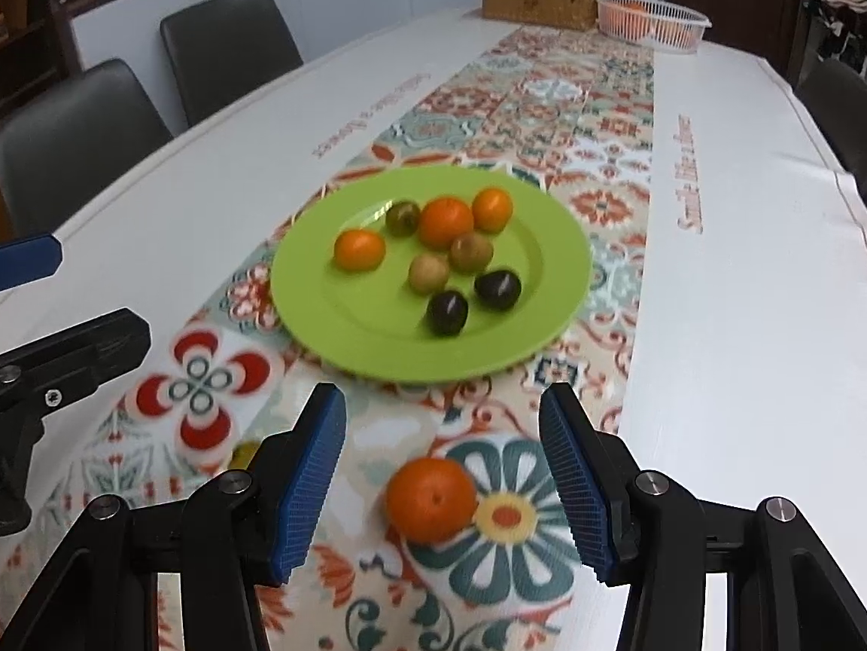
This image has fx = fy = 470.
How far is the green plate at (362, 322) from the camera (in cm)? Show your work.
Physical size ≈ 21.3 cm
Edges: (271, 288), (591, 260)
Apparent size = √((591 − 271)² + (288 − 260)²) = 321 px
Distance = focal length × physical size / apparent size = 470 × 21.3 / 321 = 31.2 cm
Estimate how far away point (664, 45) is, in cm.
80.9
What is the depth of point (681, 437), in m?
0.219
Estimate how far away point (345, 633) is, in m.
0.154
